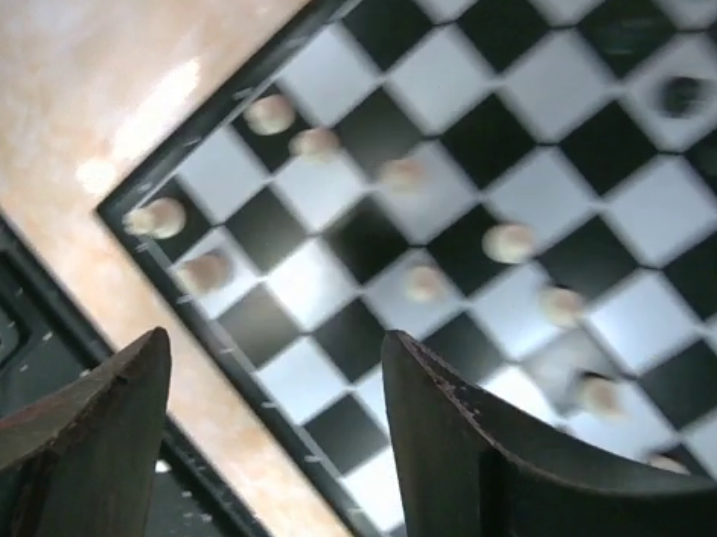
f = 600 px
How far from the tips of my gripper is the black-and-white checkered board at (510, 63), in cm? Tell me briefly.
Looks like 15.9 centimeters.
How far forward must the end effector still travel before its fingertips draw level with the black pawn at (682, 93), in cm? Tell me briefly.
Close to 11.1 centimeters.
The gripper must shift which way to line up with the black pawn at (682, 93), left or right? Answer in a sentence.
I'm going with right.
